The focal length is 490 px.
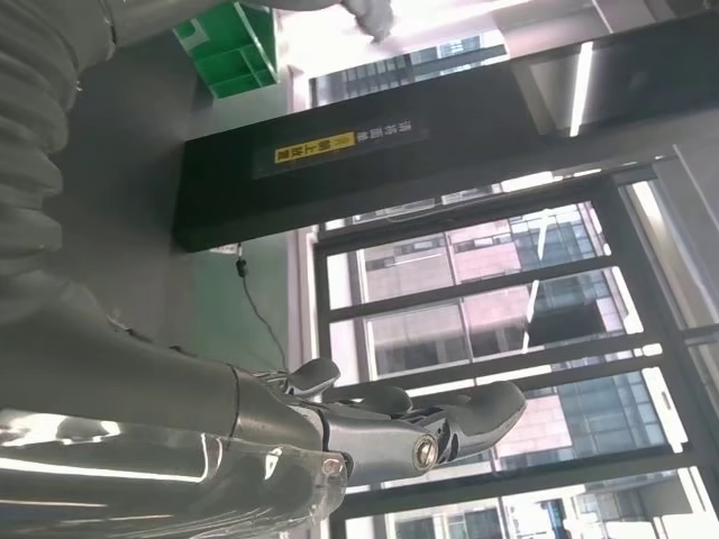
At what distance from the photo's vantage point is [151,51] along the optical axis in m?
0.596

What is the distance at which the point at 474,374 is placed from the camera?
2739 millimetres

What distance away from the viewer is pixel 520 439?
2503 mm

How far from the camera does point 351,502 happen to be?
2567 mm

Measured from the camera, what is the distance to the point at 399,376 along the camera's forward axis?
2879 millimetres
